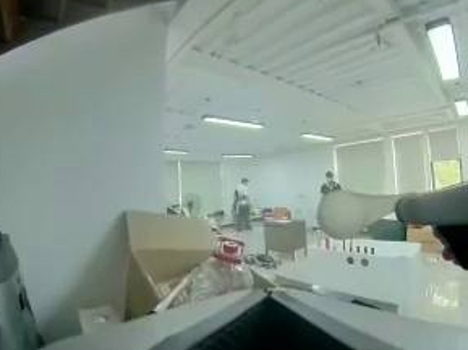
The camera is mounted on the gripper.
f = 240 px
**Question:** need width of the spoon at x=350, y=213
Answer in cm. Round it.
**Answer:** 4 cm

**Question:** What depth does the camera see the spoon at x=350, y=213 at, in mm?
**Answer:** 216 mm

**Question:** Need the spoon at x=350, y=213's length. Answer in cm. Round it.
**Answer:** 6 cm

